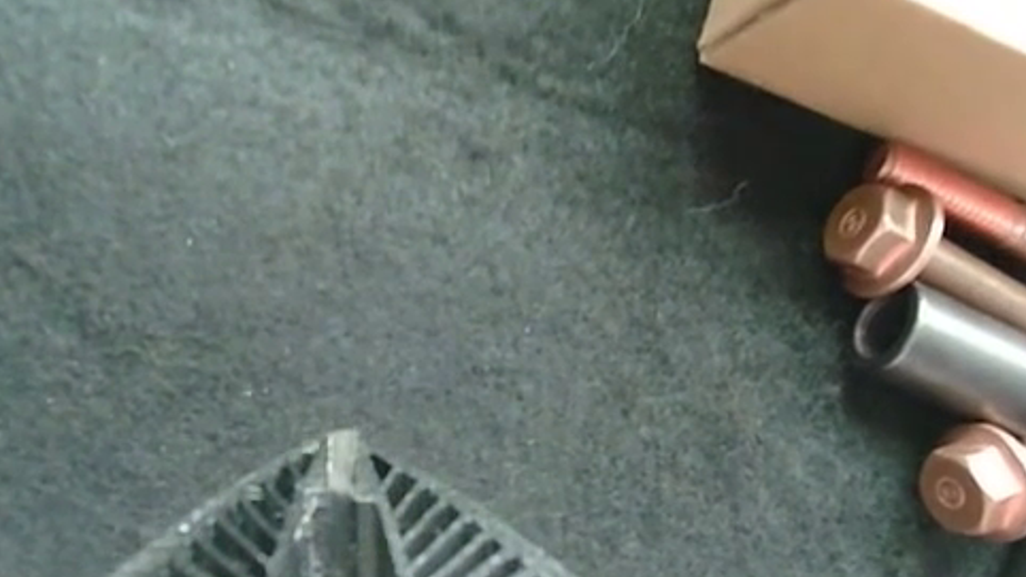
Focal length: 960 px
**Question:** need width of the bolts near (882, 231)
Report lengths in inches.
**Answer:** Approximately 0.7 inches.

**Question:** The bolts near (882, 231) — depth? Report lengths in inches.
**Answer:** I'd estimate 5.7 inches.

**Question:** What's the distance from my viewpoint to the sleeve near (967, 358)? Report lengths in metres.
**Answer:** Roughly 0.146 metres from the viewpoint.

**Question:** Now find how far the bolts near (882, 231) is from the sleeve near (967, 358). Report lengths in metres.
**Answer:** approx 0.023 metres

